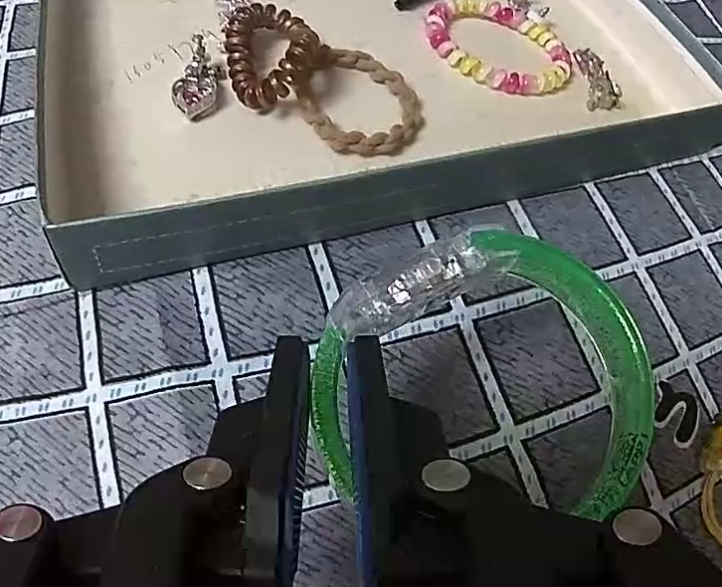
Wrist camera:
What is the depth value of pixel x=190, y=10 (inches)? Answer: 10
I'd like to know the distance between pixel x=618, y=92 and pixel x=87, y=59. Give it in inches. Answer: 10
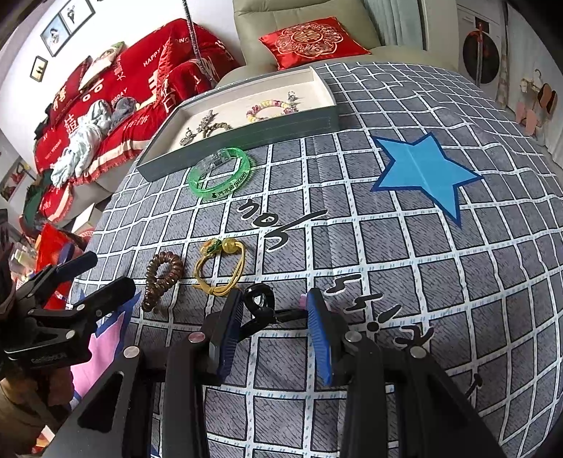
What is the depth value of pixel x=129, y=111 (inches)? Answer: 44
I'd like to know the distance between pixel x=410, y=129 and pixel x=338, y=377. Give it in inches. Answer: 11
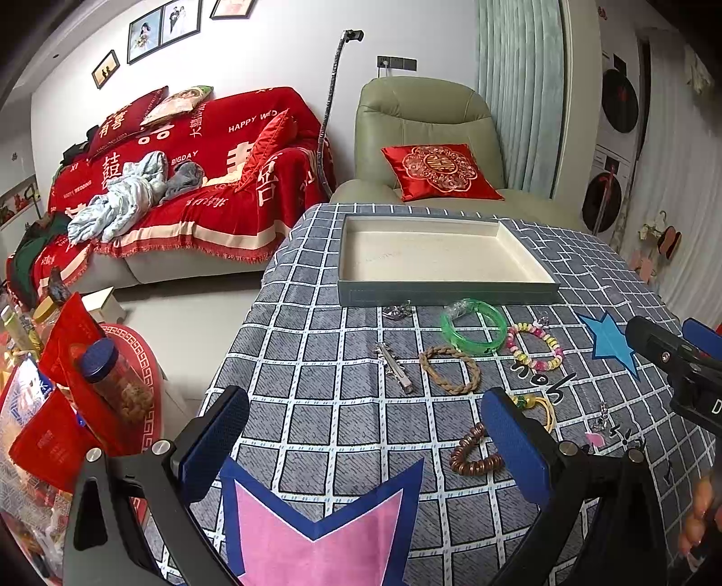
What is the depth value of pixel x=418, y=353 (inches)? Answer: 10
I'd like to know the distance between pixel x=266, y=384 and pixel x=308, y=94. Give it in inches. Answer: 72
